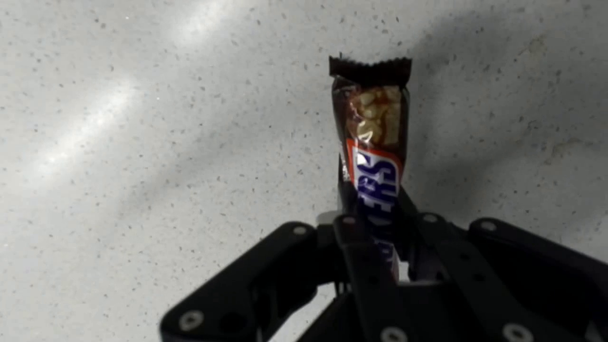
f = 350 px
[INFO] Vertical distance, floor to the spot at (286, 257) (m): 0.11
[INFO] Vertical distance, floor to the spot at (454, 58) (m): 0.00
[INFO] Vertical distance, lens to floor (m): 0.20
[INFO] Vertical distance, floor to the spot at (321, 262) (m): 0.10
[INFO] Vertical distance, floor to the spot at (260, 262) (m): 0.12
